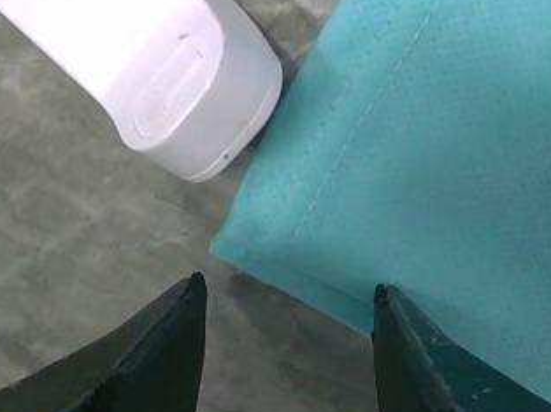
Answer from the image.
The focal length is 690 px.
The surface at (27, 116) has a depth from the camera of 6.4 inches.
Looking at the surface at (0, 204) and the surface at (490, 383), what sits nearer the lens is the surface at (490, 383).
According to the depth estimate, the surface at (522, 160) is 5.4 inches from the camera.
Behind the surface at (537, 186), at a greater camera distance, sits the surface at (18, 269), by 1.6 inches.
